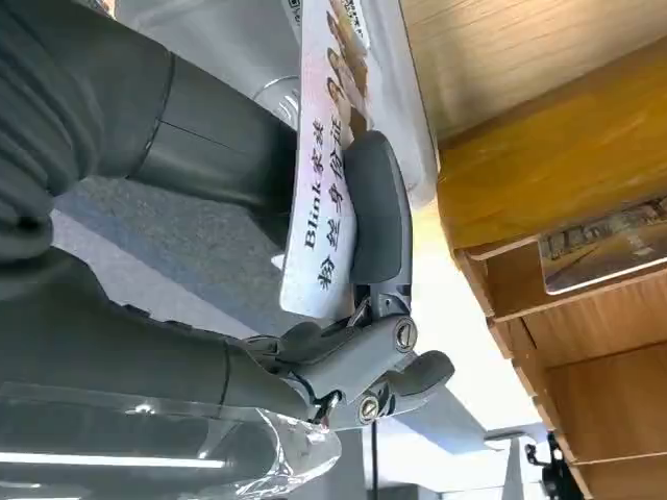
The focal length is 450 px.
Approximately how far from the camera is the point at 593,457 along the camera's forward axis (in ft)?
0.693

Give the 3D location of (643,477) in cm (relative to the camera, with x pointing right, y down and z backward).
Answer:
(15.8, 11.6, -21.6)

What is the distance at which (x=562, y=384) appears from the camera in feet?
0.783

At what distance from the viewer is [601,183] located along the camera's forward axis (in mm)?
149

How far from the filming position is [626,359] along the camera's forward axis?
0.227 m

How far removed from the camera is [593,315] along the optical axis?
0.222 metres

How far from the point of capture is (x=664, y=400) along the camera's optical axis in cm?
20.7

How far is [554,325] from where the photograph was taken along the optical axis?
0.756ft

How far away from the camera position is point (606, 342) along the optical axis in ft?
0.753

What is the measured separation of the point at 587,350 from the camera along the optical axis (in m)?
0.235
